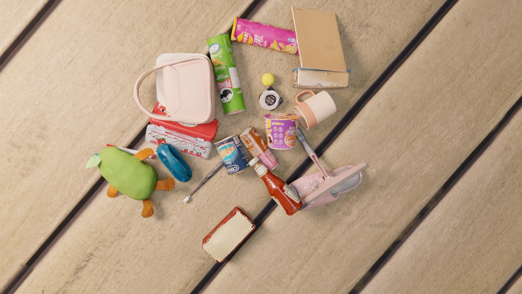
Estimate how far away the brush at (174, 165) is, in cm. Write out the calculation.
Edges: (160, 145), (189, 180)
Actual size across the view ≈ 13.7 cm
Apparent size = √((189 - 160)² + (180 - 145)²) = 45 px
Focal length ≈ 370 px
Depth = focal length × actual size / apparent size = 370 × 13.7 / 45 = 112.6 cm
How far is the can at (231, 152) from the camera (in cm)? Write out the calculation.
Edges: (225, 137), (240, 171)
Actual size across the view ≈ 11.5 cm
Apparent size = √((240 - 225)² + (171 - 137)²) = 37 px
Depth = focal length × actual size / apparent size = 370 × 11.5 / 37 = 115.0 cm
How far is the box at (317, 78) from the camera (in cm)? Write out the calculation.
Edges: (292, 77), (349, 80)
Actual size across the view ≈ 17.6 cm
Apparent size = √((349 - 292)² + (80 - 77)²) = 57 px
Depth = focal length × actual size / apparent size = 370 × 17.6 / 57 = 114.2 cm
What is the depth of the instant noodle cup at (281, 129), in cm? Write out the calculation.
Edges: (281, 113), (281, 150)
Actual size across the view ≈ 11.3 cm
Apparent size = 150 - 113 = 37 px
Depth = focal length × actual size / apparent size = 370 × 11.3 / 37 = 113.0 cm
